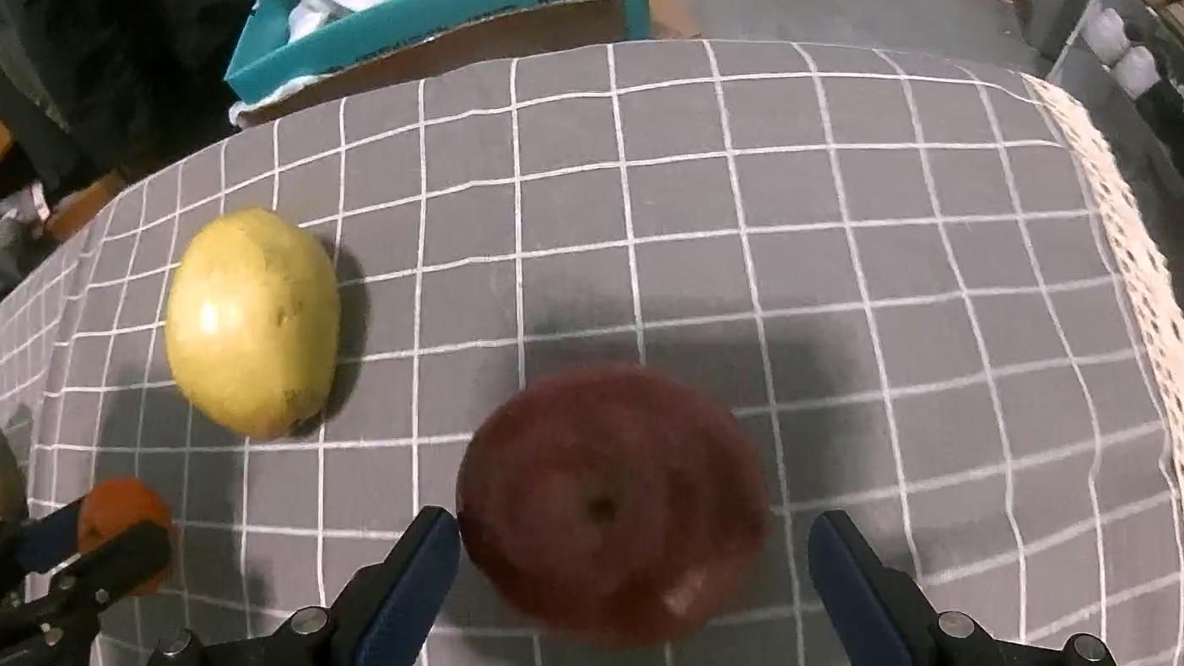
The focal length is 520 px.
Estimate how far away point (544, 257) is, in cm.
18.1
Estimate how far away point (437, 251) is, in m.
0.184
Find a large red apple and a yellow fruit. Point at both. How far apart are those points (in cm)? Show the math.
Large red apple: at (611, 496), depth: about 9.6 cm
Yellow fruit: at (255, 313), depth: about 12.6 cm
Offset across the image: about 11.8 cm
Depth offset = 12.6 - 9.6 = 3.0 cm
Total distance = sqrt(offset across the image^2 + depth offset^2) = sqrt(11.8^2 + 3.0^2) = 12.2 cm
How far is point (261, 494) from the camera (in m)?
0.162
